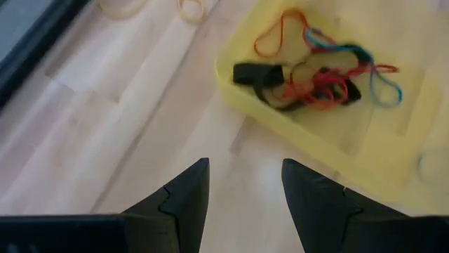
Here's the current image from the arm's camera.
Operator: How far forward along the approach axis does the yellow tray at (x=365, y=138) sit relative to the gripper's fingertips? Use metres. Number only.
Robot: 0.143
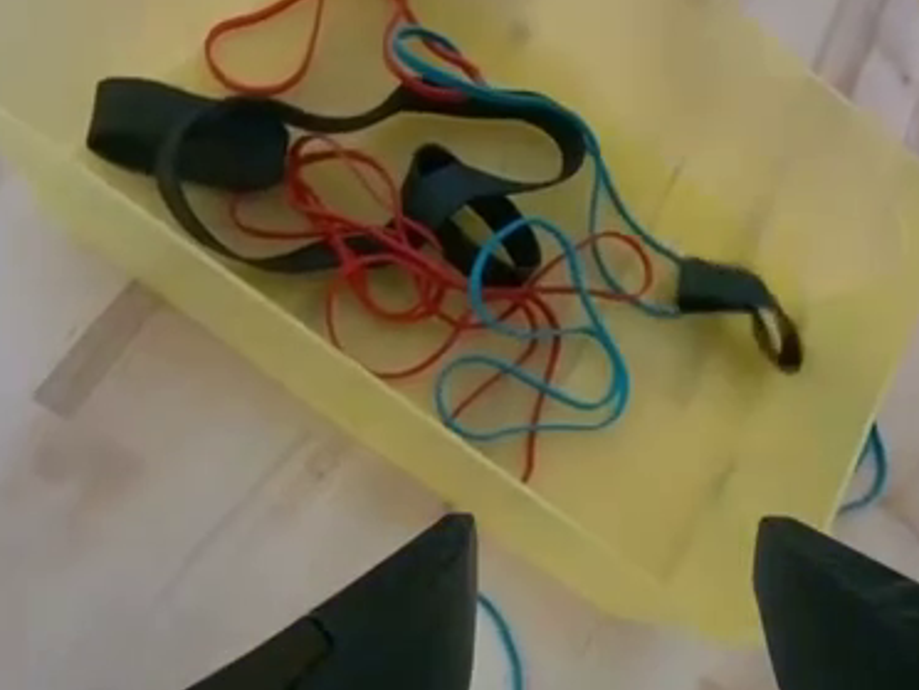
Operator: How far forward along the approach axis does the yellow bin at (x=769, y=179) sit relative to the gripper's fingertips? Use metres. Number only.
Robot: 0.237
